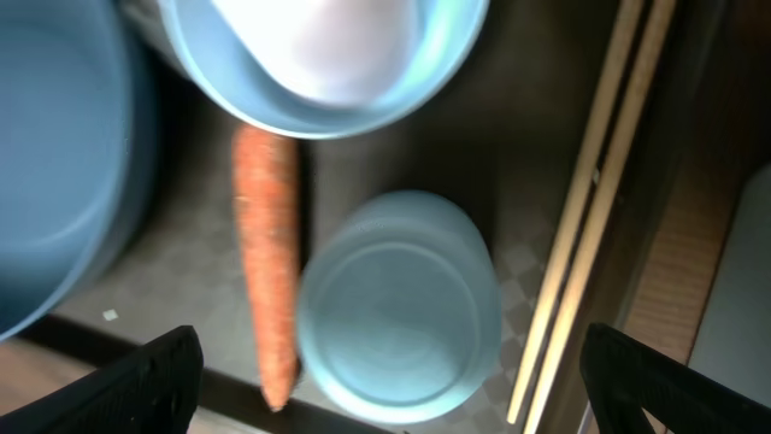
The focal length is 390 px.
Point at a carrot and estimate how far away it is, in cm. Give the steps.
Position in the image: (263, 150)
Opposite edges: (244, 268), (298, 267)
Size in pixels = √((298 - 244)² + (268 - 267)²) = 54 px
Actual size ≈ 2.4 cm
Depth = focal length · actual size / size in pixels = 390 · 2.4 / 54 = 17.3 cm
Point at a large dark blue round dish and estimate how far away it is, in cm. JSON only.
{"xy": [78, 128], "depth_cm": 19.9}
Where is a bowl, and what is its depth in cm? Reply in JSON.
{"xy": [221, 65], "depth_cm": 15.2}
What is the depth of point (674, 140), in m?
0.172
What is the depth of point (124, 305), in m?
0.202
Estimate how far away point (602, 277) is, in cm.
17.6
